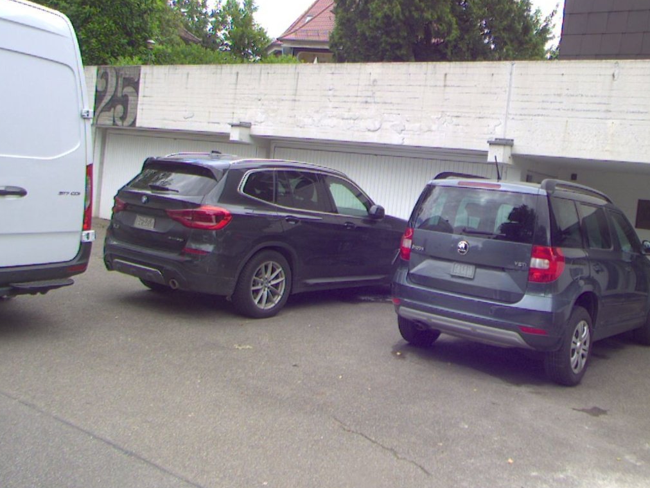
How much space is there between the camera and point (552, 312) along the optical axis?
4834mm

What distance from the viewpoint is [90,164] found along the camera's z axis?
5797mm

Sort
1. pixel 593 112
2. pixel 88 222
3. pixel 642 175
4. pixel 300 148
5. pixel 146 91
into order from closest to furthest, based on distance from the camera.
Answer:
1. pixel 88 222
2. pixel 593 112
3. pixel 642 175
4. pixel 300 148
5. pixel 146 91

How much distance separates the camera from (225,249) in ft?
21.0

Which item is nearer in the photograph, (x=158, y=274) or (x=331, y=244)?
(x=158, y=274)

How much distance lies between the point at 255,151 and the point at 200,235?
6.99m

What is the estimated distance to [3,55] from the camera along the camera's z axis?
5.18 m

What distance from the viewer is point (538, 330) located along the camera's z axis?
4872mm

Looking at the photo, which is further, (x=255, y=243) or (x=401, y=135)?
(x=401, y=135)

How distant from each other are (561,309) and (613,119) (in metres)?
4.36

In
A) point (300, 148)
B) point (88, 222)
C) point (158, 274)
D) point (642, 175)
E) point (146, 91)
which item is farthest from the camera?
point (146, 91)

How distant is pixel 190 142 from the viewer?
14.4 metres

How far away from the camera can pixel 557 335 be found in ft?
15.8

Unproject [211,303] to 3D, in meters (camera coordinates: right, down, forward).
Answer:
(-1.27, 0.65, 7.51)

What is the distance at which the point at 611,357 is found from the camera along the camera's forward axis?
638cm

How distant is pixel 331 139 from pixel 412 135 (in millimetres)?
1663

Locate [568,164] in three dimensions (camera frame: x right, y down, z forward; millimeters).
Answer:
(3844, -1197, 9554)

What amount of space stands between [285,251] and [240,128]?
5657 millimetres

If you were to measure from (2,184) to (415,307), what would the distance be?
11.2 ft

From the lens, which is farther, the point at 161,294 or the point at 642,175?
the point at 642,175

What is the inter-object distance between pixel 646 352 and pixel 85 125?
19.9 feet

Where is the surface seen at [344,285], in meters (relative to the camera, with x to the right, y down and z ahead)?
(0.26, 0.49, 7.96)

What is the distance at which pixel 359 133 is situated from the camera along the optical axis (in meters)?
10.7
